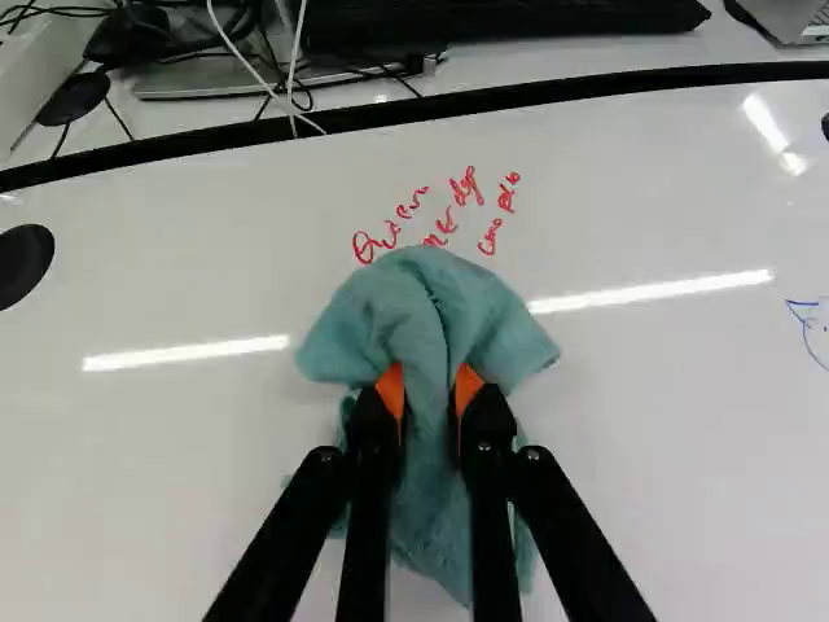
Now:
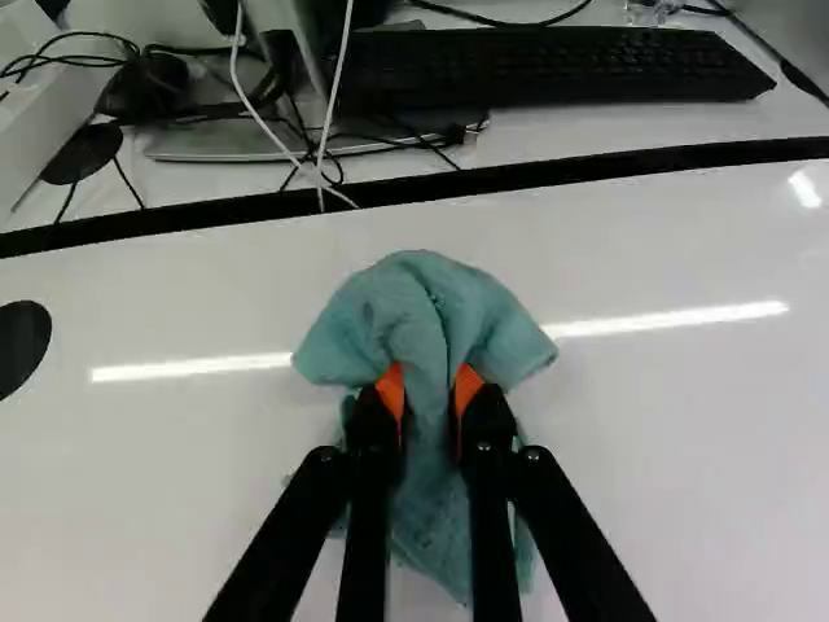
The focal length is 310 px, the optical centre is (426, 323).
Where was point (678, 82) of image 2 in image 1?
[620, 13]
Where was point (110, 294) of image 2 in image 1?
[107, 212]
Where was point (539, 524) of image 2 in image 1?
on the gripper
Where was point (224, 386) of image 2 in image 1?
[213, 279]
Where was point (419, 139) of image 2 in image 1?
[382, 69]
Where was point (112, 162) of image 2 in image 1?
[102, 102]
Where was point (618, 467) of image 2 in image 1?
[549, 328]
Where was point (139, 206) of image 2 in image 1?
[129, 139]
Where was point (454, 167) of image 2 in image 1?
[415, 94]
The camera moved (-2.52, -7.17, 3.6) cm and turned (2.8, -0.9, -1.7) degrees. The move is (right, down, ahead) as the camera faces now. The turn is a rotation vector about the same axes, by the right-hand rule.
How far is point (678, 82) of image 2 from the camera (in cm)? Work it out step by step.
In image 1: (620, 13)
Lens distortion: too large to triangulate
Depth by eye ≈ 29.2 cm
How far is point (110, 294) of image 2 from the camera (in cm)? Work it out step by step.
In image 1: (107, 212)
Lens distortion: too large to triangulate
Depth by eye ≈ 24.4 cm
